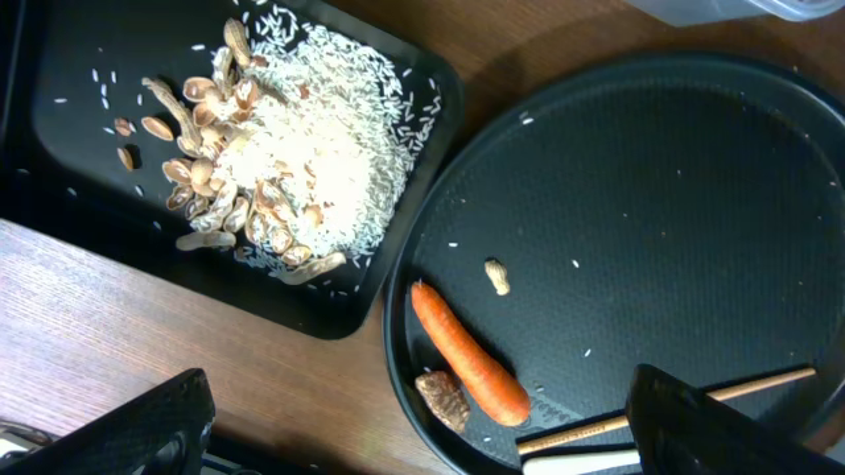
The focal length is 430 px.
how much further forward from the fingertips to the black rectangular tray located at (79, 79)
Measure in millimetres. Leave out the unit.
208
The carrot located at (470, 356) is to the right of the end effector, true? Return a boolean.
True
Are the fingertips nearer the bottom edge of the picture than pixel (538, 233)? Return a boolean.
True
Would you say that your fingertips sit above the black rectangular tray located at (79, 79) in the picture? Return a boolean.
False
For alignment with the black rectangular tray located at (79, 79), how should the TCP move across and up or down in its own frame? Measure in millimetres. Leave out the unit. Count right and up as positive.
(-214, 44)
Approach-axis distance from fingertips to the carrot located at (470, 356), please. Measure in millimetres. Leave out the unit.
167
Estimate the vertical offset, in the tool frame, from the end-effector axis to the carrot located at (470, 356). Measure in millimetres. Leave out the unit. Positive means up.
-139
